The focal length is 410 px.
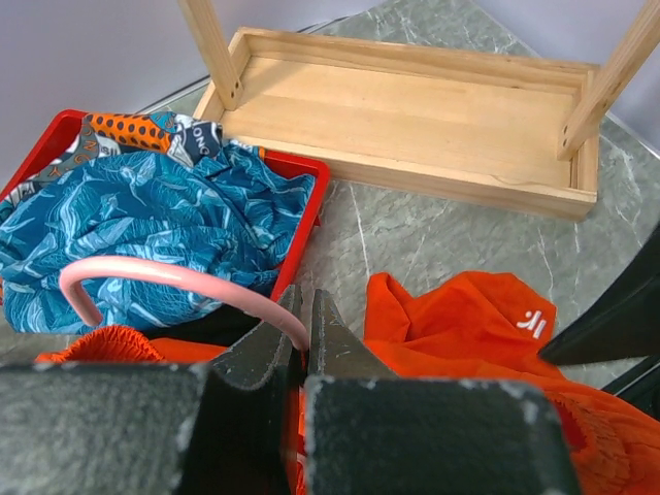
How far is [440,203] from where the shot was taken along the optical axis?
22.28 inches

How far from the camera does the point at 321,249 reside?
556 mm

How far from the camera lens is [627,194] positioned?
21.44 inches

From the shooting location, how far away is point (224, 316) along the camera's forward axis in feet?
1.494

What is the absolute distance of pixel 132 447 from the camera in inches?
1.17

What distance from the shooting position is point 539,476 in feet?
0.093

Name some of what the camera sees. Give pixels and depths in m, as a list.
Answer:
- blue garment [156,217]: 0.468 m
- red tray [318,180]: 0.509 m
- wooden rack [413,114]: 0.629 m

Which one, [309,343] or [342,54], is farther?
[342,54]

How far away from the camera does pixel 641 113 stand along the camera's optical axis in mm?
599

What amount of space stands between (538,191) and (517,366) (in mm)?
216

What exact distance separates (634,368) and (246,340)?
0.529 meters

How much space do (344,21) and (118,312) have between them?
635 millimetres

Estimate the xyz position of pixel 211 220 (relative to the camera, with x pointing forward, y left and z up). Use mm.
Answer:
(517, 149, 38)

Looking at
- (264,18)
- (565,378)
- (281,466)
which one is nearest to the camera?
(281,466)

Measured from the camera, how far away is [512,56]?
60.3cm

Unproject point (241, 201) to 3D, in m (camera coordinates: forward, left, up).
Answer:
(0.543, 0.117, 0.065)

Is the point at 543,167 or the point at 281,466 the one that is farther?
the point at 543,167

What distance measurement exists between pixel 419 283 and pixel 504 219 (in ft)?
0.496
